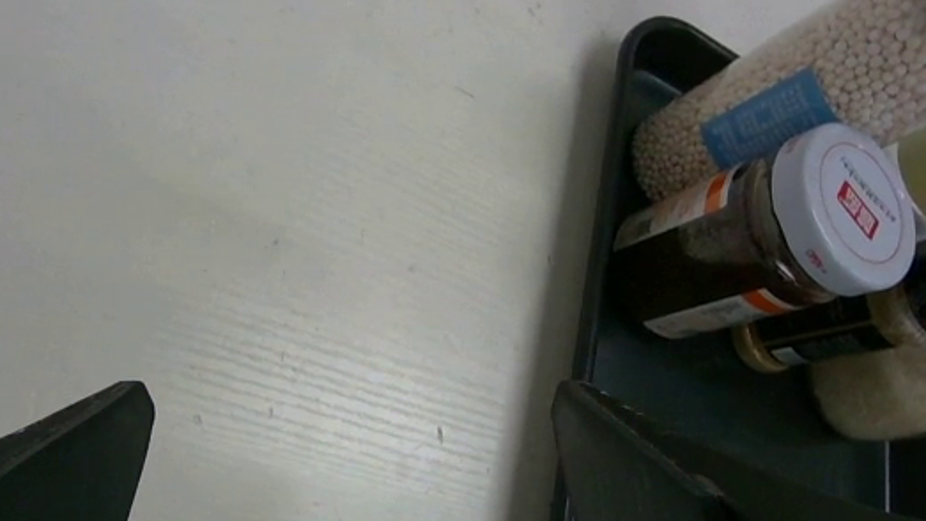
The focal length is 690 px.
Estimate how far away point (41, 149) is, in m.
0.226
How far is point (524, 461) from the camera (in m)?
0.275
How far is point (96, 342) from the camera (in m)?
0.220
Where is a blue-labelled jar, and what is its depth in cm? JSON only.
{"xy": [783, 101], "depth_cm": 26.1}
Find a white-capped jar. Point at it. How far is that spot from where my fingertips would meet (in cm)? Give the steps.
Where the fingertips would meet: at (349, 399), depth ≈ 14.9 cm
White-capped jar: at (854, 206), depth ≈ 23.6 cm
Ahead = object depth − fingertip depth = 23.6 − 14.9 = 8.7 cm
Right of the fingertips ≈ 17.2 cm
Down from the fingertips ≈ -5.6 cm
Straight-line distance = √(ahead² + right² + down²) = √(8.7² + 17.2² + (-5.6)²) = 20.1 cm
